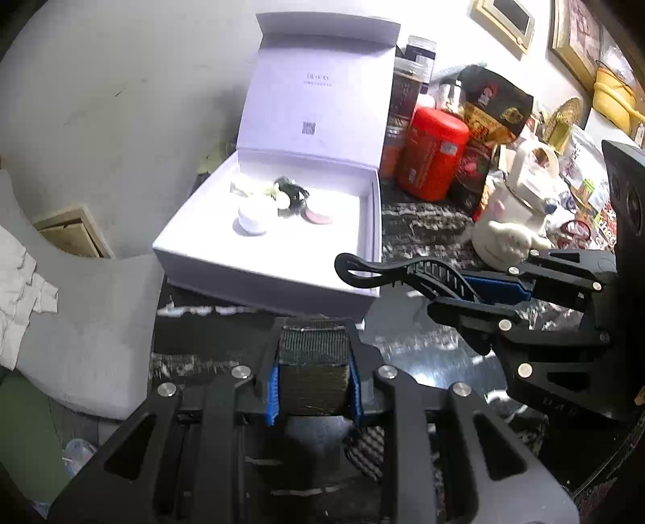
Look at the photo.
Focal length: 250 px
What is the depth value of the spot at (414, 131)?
about 0.347 m
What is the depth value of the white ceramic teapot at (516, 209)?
about 0.238 m
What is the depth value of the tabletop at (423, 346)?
about 0.231 m
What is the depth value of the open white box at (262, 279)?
about 0.211 m
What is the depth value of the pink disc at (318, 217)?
about 0.326 m
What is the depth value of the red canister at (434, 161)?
about 0.349 m
